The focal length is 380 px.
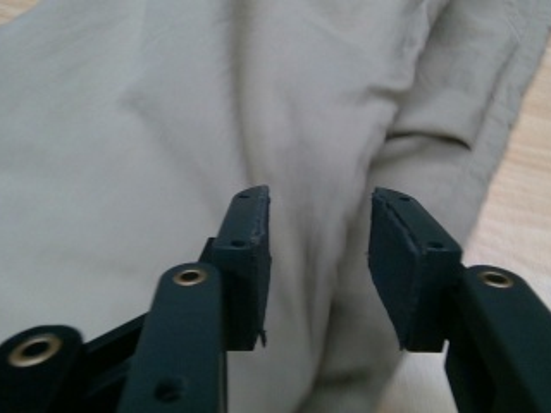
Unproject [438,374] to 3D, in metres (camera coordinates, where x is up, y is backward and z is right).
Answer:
(-0.055, -0.119, 0.053)

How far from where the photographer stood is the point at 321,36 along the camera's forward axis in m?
0.200

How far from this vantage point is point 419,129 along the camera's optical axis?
0.166 metres

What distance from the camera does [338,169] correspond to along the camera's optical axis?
0.159 meters

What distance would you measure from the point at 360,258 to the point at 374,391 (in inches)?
1.67

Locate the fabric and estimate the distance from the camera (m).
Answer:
[140, 129], 0.189 m

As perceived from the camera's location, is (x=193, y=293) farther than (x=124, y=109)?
No

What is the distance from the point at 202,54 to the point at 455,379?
0.634ft

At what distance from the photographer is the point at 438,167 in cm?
15.9

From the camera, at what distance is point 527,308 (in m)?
0.061

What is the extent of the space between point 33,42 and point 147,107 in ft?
0.402

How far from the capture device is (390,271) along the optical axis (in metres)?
0.088

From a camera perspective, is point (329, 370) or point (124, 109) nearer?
point (329, 370)

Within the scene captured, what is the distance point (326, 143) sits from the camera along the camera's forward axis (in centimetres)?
16.7

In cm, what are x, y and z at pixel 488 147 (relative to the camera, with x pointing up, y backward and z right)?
(2.6, -16.2, 9.5)

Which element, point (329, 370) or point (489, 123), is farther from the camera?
point (489, 123)

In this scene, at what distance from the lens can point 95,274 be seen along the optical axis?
15.3 cm

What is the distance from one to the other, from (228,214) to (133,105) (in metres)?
0.136
